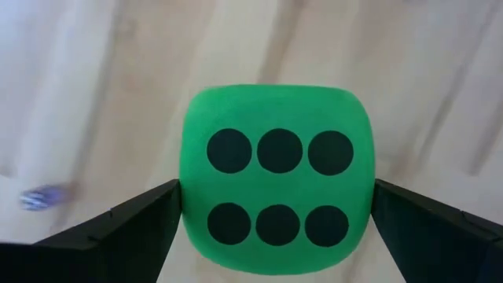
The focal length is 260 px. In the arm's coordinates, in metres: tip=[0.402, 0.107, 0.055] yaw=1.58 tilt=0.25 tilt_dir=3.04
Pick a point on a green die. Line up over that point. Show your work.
Green die: pixel (277, 158)
Spot straight below the gripper: (277, 188)
Offset right in the image ≈ -0.002 m
Offset up in the image ≈ 0.015 m
Image right, in the arm's axes = (cos(yaw), sin(yaw)) = (cos(1.58), sin(1.58)) = (-0.009, 1.000)
Image up, in the arm's axes = (-sin(yaw), cos(yaw)) = (-1.000, -0.009)
Move = offset right · image right + offset up · image up = -0.002 · (-0.009, 1.000) + 0.015 · (-1.000, -0.009) = (-0.015, -0.002) m
New position = tip + move = (0.402, 0.107) + (-0.015, -0.002) = (0.387, 0.105) m
Length of the move = √((-0.015)² + (-0.002)²) = 0.015 m
Lined up to begin with (within 0.02 m)? 0.015 < 0.02, so yes
